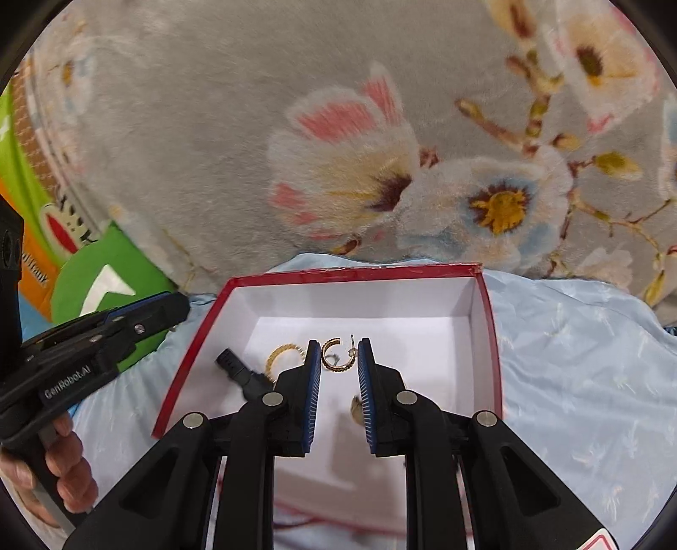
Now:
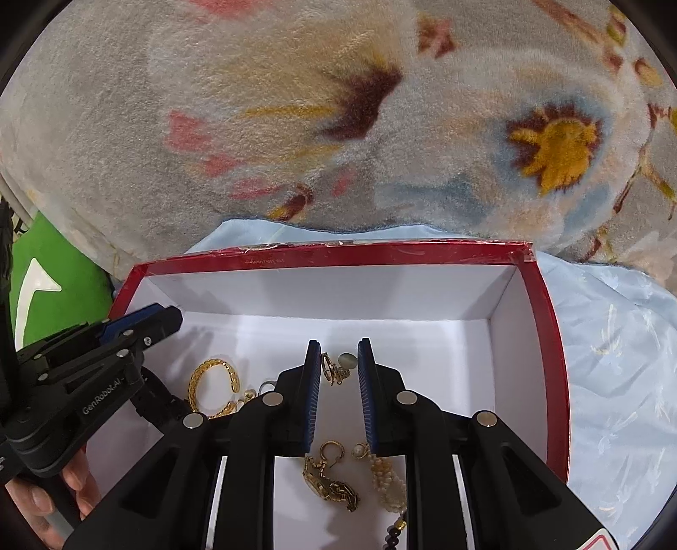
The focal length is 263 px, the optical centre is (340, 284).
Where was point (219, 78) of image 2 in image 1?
[316, 172]
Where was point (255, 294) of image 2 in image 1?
[323, 300]
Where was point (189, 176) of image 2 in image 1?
[282, 222]
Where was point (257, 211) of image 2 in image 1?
[324, 248]
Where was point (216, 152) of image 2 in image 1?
[306, 211]
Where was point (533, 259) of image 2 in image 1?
[481, 273]
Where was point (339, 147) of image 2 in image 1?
[379, 215]
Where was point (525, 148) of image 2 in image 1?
[480, 211]
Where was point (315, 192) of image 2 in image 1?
[363, 238]
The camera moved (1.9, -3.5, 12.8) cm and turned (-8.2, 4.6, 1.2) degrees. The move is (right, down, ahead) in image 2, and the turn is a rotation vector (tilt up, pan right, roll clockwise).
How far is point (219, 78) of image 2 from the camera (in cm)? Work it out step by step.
Same point in image 1: (316, 172)
Lens distortion: too large to triangulate
Depth by eye: about 9.9 cm
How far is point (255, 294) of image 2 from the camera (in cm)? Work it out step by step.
Same point in image 1: (323, 300)
Lens distortion: small
With the camera's turn undone = (323, 300) rotated by (8.2, -4.6, -1.2) degrees = (302, 263)
Parallax in x = 302 - 255 = 47 px
Pixels from centre = 302 - 340 = -38 px
Depth = (focal length * move right - pixels from centre * move ahead) / parallax = (263 * 1.9 - (-38) * 12.8) / 47 = (499.7 - (-486.4)) / 47 = 986.1 / 47 = 21.0 cm
